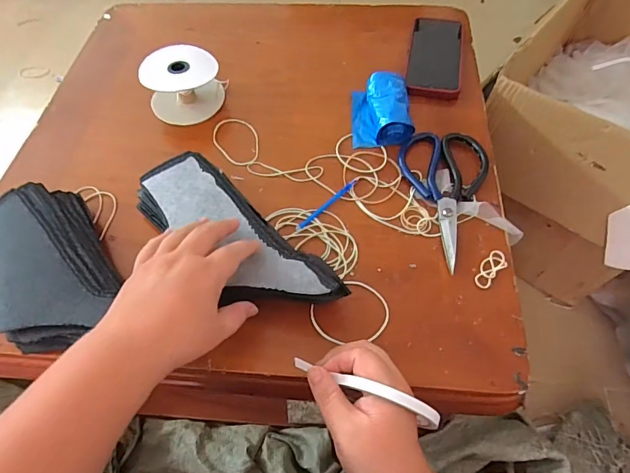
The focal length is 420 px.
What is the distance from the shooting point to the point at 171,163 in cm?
46.3

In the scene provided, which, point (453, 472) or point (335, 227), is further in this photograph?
point (453, 472)

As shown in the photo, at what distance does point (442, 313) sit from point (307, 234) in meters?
0.166

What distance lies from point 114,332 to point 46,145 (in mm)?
387

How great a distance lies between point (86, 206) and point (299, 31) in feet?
1.407

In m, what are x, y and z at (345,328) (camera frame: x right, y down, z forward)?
(0.031, 0.093, 0.425)

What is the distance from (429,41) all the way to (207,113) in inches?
13.66

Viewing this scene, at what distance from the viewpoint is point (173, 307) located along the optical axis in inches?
12.08

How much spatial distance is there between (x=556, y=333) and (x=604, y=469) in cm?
26.2

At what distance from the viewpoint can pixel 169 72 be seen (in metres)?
0.562

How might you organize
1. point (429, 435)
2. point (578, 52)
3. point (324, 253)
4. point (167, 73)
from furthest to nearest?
1. point (578, 52)
2. point (429, 435)
3. point (167, 73)
4. point (324, 253)

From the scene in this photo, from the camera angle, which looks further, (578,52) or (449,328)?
(578,52)

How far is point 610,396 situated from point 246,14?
0.923m

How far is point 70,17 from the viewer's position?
5.021 ft

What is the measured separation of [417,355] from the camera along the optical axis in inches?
15.98

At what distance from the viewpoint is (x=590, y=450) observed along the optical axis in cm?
66.2

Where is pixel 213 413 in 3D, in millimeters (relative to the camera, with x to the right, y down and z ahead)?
(-164, 286, 681)

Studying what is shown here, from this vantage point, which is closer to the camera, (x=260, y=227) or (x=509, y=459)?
(x=260, y=227)

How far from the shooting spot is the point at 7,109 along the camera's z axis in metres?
1.283

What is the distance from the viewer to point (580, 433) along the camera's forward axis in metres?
0.678

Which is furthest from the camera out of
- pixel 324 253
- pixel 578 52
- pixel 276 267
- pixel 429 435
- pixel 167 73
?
pixel 578 52

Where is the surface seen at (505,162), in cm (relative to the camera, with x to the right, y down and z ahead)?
(29.3, -11.4, 64.8)

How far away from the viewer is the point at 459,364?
0.399m
